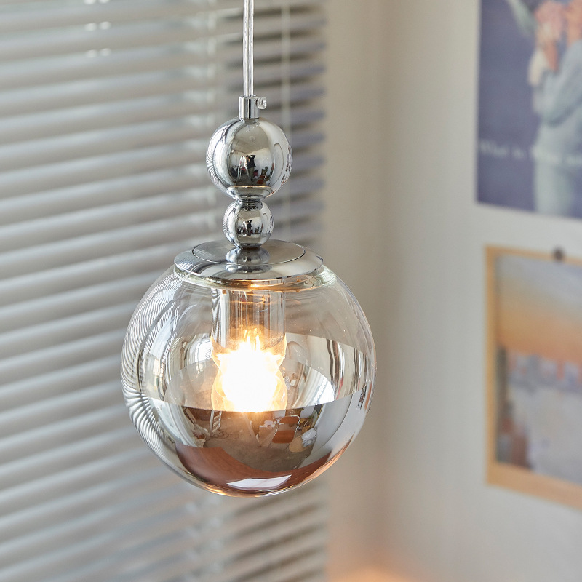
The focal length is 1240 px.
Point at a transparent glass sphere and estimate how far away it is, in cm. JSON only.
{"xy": [248, 377], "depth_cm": 71.0}
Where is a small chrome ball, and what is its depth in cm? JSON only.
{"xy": [249, 158], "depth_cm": 74.6}
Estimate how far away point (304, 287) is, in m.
0.734
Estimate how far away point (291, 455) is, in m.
0.719
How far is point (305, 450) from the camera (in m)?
0.725
